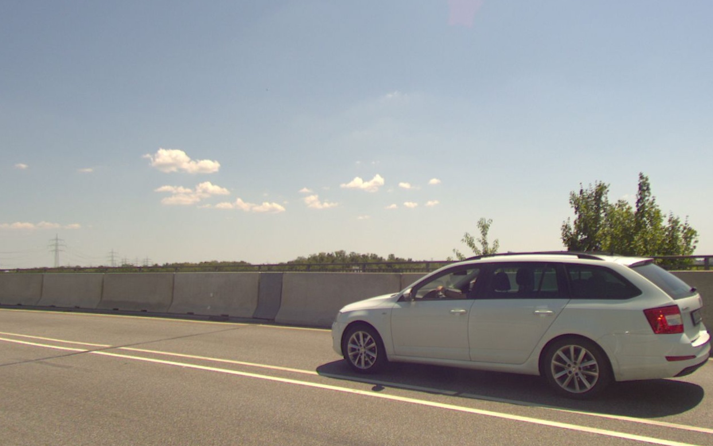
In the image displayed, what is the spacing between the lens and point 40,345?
10913 mm

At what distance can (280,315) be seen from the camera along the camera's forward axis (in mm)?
13455

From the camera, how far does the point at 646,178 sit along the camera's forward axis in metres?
13.6

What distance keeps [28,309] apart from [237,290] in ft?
33.1

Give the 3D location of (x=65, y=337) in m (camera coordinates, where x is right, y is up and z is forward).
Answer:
(-6.15, -2.35, 12.12)

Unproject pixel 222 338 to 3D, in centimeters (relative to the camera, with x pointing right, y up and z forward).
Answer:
(-257, -216, 1095)

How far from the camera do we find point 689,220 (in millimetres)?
14165

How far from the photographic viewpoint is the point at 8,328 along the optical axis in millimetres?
14160

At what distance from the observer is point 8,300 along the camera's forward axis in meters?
21.2

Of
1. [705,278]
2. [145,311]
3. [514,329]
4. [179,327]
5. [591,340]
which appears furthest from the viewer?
[145,311]

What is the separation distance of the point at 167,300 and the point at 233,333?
5321 mm

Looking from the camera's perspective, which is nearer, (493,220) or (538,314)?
(538,314)

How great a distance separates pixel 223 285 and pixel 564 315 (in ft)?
35.7

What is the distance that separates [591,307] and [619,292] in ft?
1.00

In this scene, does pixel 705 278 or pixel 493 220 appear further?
pixel 493 220

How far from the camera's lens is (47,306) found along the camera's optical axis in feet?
64.2

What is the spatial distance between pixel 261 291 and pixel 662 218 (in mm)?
9878

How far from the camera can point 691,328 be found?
198 inches

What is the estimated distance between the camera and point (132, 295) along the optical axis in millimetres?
17287

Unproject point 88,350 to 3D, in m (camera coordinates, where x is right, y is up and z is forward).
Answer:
(-4.74, -2.19, 10.13)

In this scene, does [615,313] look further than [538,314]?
No

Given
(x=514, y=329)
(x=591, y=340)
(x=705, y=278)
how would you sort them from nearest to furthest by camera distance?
(x=705, y=278), (x=591, y=340), (x=514, y=329)

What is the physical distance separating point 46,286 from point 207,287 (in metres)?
8.29
